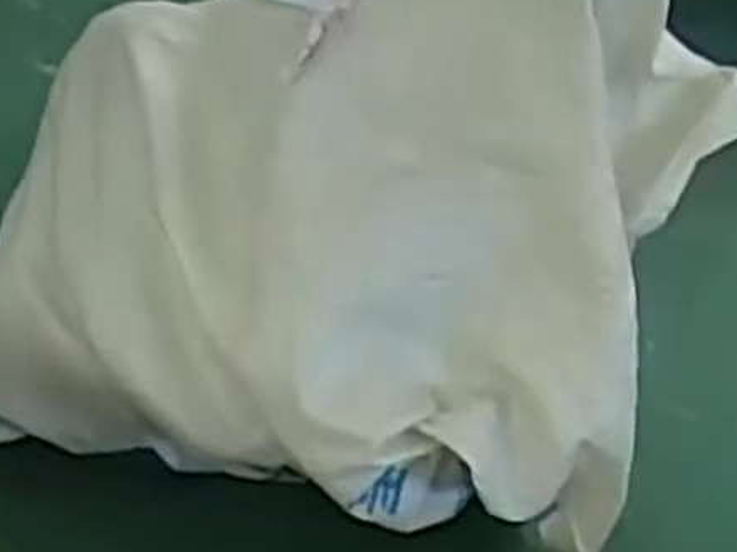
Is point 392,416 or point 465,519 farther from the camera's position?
point 465,519

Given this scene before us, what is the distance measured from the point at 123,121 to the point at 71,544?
32.7 cm

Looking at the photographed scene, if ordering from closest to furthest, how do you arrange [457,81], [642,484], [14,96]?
1. [457,81]
2. [642,484]
3. [14,96]

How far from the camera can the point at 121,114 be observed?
3.076ft

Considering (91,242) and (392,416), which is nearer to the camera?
(392,416)

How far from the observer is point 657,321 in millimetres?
1164

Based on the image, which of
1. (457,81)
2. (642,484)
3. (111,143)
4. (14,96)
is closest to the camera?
(457,81)

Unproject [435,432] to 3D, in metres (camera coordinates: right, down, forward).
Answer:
(0.043, 0.100, 0.868)

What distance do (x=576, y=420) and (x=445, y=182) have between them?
176mm

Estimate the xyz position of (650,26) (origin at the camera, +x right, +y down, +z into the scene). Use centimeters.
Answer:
(18.3, -16.3, 86.9)

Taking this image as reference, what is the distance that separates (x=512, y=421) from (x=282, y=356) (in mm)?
155

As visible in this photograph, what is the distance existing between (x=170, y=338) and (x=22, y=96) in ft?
1.896

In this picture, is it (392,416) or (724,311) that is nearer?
(392,416)

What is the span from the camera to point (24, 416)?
102.3 cm

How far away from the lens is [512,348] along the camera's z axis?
863 millimetres

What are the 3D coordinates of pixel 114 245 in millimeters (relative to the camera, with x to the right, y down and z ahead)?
(-180, -21, 935)

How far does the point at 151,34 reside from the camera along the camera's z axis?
0.958m

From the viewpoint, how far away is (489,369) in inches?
34.13

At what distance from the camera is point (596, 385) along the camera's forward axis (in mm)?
871

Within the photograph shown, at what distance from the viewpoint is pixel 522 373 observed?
0.867m

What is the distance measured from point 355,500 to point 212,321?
150 mm

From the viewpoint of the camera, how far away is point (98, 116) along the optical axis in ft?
3.164

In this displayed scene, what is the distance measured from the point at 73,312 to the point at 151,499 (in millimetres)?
158
